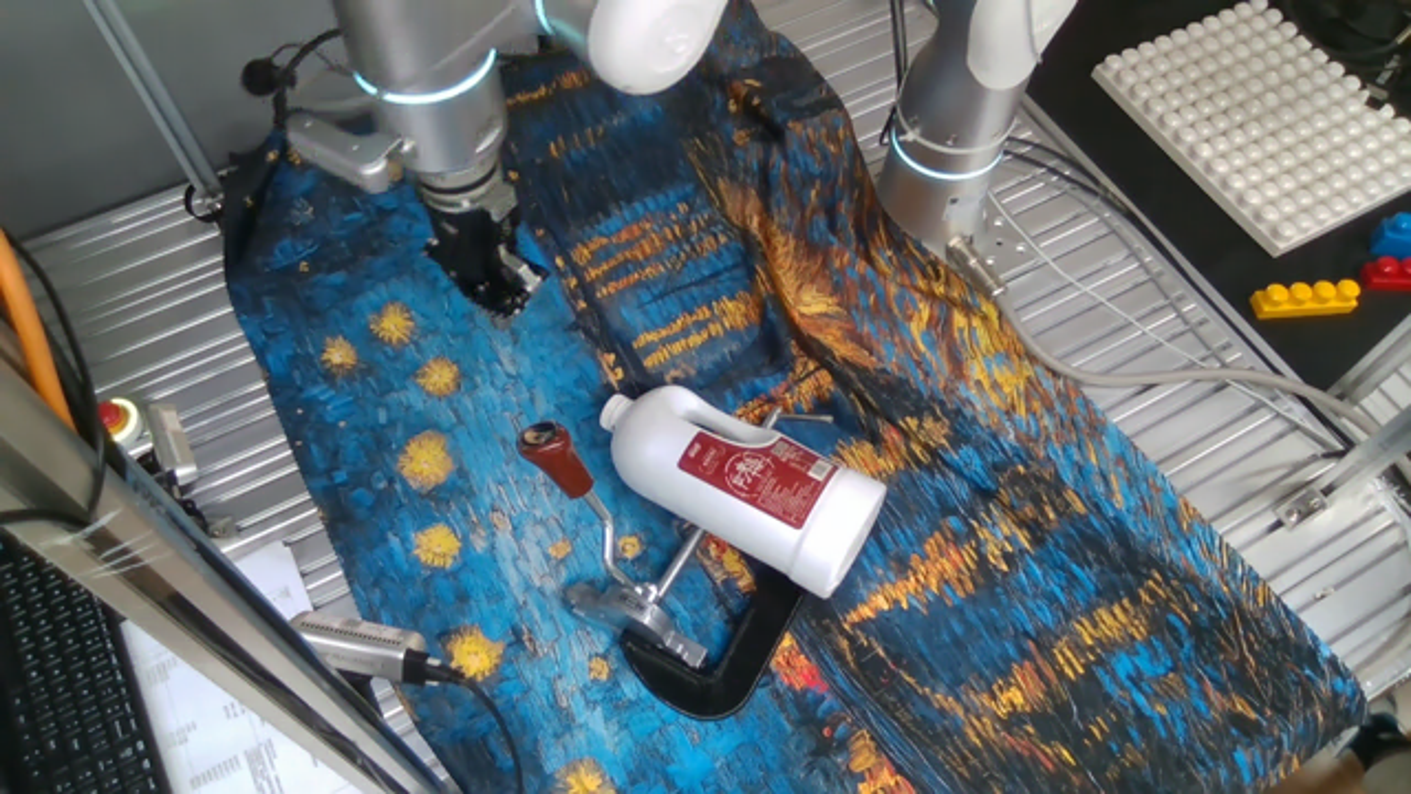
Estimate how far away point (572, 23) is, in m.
0.654
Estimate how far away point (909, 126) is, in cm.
108.5
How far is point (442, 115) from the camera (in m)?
0.730
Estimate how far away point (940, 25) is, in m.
0.977
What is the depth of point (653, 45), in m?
0.650
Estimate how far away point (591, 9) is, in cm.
63.7
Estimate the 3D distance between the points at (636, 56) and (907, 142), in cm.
52.7
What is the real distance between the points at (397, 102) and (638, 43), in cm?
18.8
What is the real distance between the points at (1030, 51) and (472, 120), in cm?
55.0
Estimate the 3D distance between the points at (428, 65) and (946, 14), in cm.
51.1
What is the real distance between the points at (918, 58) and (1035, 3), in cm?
15.0
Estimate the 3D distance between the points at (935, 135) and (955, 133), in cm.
2.1
